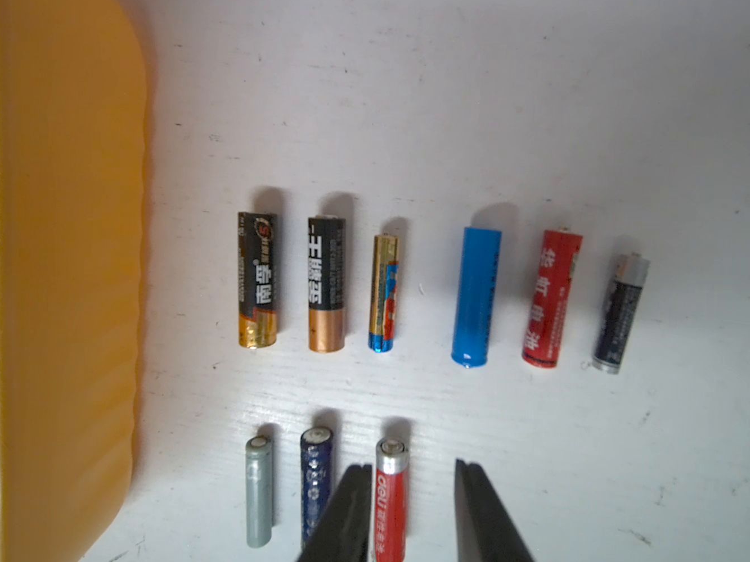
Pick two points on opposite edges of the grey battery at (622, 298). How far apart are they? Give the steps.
Actual span ≈ 4.2 cm
Opposite edges: (602, 370), (635, 254)
Span in the image = √((635 - 602)² + (370 - 254)²) = 121 px
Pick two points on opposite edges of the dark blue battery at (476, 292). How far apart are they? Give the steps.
Actual span ≈ 4.8 cm
Opposite edges: (468, 367), (483, 229)
Span in the image = √((483 - 468)² + (367 - 229)²) = 139 px
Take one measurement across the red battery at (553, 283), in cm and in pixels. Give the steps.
Actual span ≈ 4.7 cm
Opposite edges: (537, 365), (564, 230)
Span in the image = √((564 - 537)² + (365 - 230)²) = 138 px
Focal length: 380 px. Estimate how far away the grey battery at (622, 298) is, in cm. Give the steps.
Distance from the camera = focal length · actual span / span in the image = 380 · 4.2 / 121 = 13.2 cm
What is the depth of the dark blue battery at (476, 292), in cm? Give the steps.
Distance from the camera = focal length · actual span / span in the image = 380 · 4.8 / 139 = 13.1 cm
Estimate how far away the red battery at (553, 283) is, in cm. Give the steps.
Distance from the camera = focal length · actual span / span in the image = 380 · 4.7 / 138 = 12.9 cm
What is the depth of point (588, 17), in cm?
13.3
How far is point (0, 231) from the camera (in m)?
0.088
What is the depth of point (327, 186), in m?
0.146
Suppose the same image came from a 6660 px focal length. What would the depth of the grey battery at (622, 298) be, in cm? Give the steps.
Distance from the camera = focal length · actual span / span in the image = 6660 · 4.2 / 121 = 231.2 cm
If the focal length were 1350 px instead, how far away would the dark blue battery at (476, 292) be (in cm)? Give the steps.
Distance from the camera = focal length · actual span / span in the image = 1350 · 4.8 / 139 = 46.6 cm
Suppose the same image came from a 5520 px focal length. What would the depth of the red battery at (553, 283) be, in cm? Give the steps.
Distance from the camera = focal length · actual span / span in the image = 5520 · 4.7 / 138 = 188.0 cm
